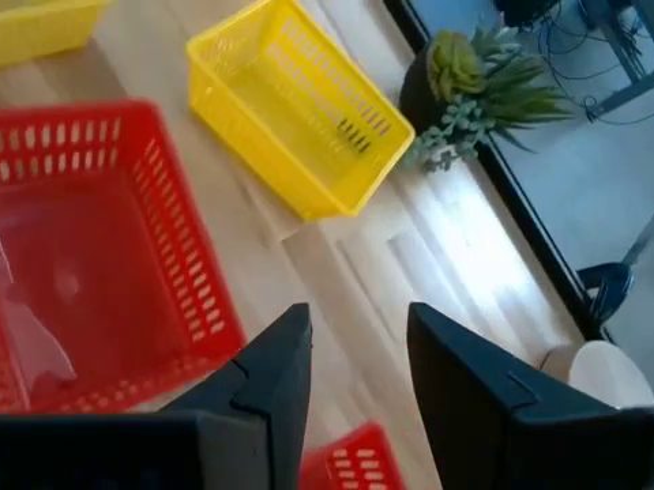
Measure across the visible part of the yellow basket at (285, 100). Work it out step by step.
True size ≈ 11.5 cm
Opposite edges: (242, 157), (347, 56)
Apparent size = sqrt((347 - 242)^2 + (157 - 56)^2) = 146 px
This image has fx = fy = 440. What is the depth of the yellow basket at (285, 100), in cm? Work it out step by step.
Depth = focal length * true size / apparent size = 440 * 11.5 / 146 = 34.7 cm
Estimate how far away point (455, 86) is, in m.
0.390
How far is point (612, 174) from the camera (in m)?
2.801
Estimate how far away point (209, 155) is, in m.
0.325
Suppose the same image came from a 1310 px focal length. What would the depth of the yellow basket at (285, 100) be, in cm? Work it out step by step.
Depth = focal length * true size / apparent size = 1310 * 11.5 / 146 = 103.2 cm
